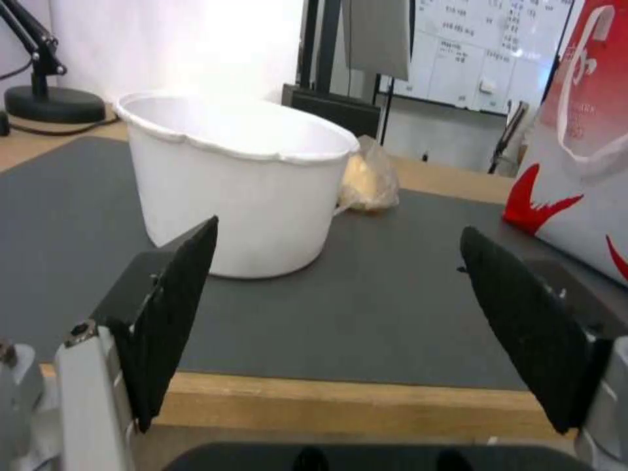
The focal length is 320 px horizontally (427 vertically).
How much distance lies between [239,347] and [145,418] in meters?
0.146

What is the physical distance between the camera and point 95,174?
0.400 metres

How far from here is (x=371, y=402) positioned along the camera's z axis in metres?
0.216

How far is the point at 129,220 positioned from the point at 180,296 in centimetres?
27.7

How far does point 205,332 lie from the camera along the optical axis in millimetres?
231

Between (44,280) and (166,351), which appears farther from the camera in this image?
(44,280)

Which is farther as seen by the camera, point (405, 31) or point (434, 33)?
point (434, 33)

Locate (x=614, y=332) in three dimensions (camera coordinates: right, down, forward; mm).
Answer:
(67, 16, 70)

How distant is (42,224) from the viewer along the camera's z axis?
0.292 metres

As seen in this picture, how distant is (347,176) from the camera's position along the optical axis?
17.36 inches

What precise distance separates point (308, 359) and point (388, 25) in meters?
1.753

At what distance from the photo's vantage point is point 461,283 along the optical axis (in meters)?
0.350

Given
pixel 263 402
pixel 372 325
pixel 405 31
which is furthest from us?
pixel 405 31

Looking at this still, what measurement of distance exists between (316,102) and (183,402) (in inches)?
21.36

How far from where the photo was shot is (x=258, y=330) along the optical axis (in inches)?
9.55

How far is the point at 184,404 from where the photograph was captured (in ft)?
0.623

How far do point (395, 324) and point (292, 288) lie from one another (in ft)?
0.310

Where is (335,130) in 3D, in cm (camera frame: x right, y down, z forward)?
(2.5, -9.2, 37.3)

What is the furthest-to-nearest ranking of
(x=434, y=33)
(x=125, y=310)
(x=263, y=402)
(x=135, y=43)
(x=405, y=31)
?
(x=434, y=33) → (x=405, y=31) → (x=135, y=43) → (x=263, y=402) → (x=125, y=310)

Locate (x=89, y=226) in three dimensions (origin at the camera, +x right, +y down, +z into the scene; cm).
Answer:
(-21.8, -0.6, 30.5)

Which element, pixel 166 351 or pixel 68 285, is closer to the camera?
pixel 166 351

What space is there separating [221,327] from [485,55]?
10.495 ft

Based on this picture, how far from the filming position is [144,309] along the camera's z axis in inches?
3.19
